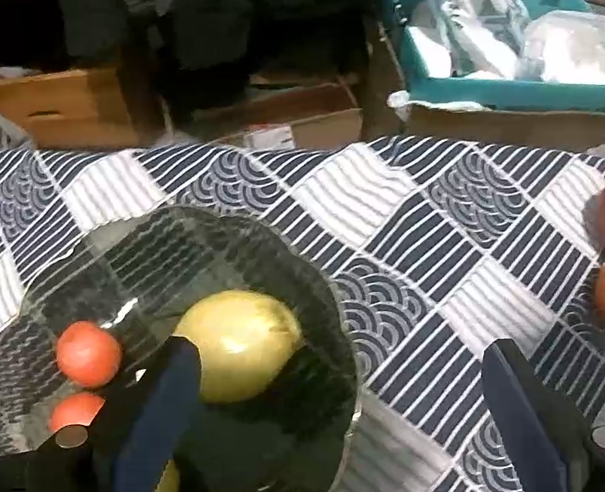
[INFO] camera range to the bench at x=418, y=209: 13.4 inches.
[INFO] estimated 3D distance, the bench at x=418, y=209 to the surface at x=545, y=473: 11.1 inches.
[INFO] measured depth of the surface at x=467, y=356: 11.2 inches.
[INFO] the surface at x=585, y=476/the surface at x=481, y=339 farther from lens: The surface at x=481, y=339.
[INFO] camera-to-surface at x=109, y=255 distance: 13.6 inches.
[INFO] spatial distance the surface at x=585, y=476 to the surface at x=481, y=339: 9.6 inches.
